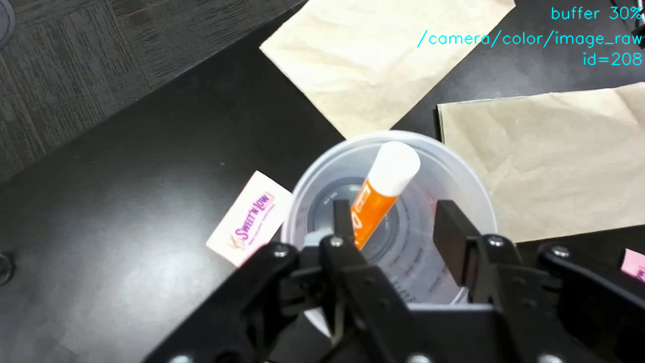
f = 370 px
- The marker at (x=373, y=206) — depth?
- 17.7 cm
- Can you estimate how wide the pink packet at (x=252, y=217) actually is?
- 3.5 cm
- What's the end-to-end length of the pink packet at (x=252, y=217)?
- 6.2 cm
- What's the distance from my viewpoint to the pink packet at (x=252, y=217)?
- 25.5 cm
